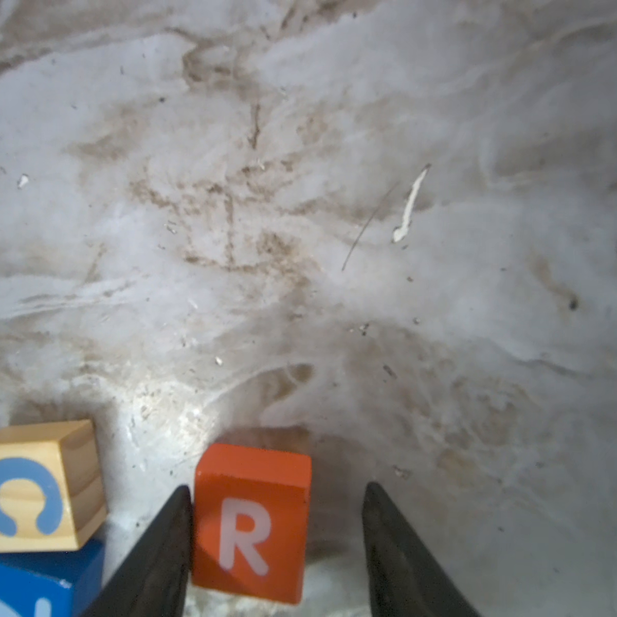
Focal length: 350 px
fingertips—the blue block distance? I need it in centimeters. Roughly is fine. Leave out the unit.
7
